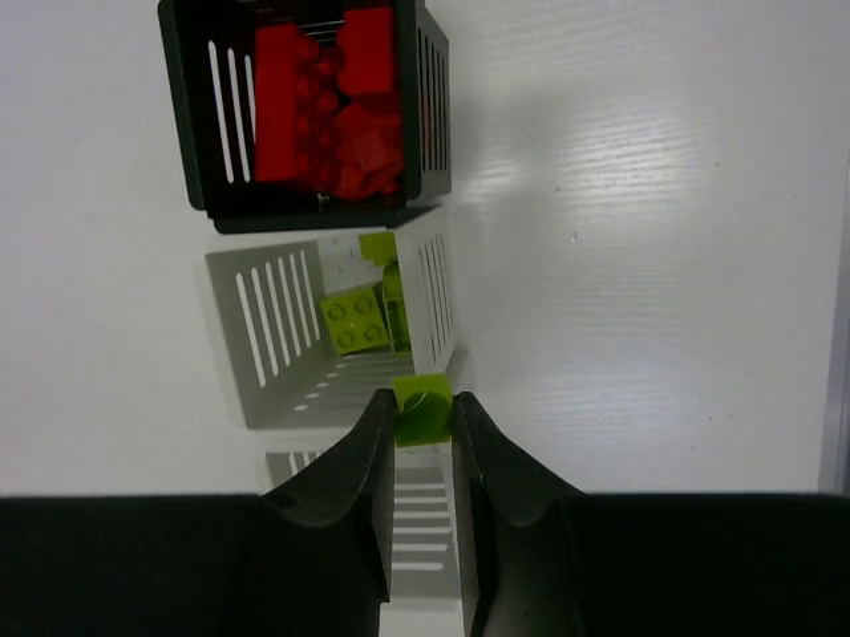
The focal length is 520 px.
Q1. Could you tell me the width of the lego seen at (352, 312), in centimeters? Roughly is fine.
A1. 3 cm

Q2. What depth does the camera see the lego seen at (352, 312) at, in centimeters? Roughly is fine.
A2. 28 cm

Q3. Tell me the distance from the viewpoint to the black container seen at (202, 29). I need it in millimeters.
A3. 183 mm

